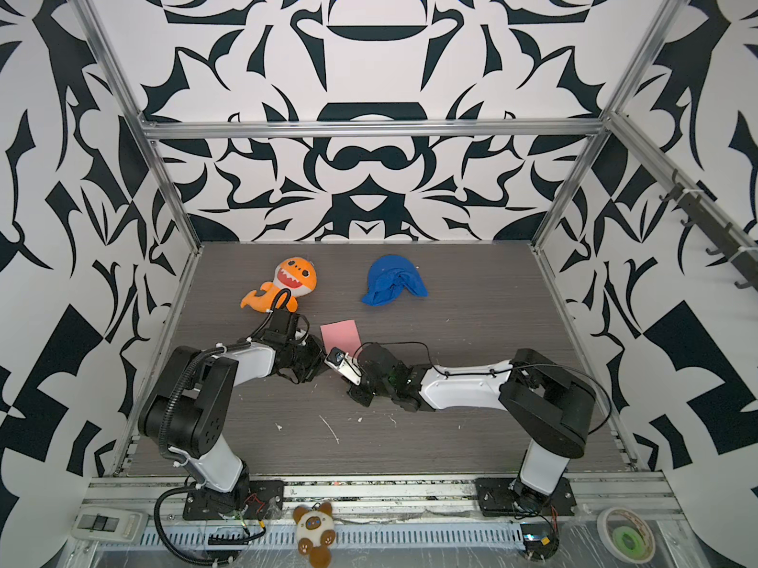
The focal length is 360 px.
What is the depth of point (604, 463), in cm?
81.3
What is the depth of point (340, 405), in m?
0.90
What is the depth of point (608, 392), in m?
0.95
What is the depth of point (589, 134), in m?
0.97
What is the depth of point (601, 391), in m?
0.96
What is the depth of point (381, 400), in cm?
89.9
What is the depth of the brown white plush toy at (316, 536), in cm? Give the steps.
Actual size ≈ 7.8 cm
Endpoints: (296, 539), (337, 534)
Size in pixels = √((337 − 296)² + (539 − 534)²) = 41 px
Depth = focal length × actual size ÷ size in pixels = 360 × 7.8 ÷ 41 = 68.5 cm
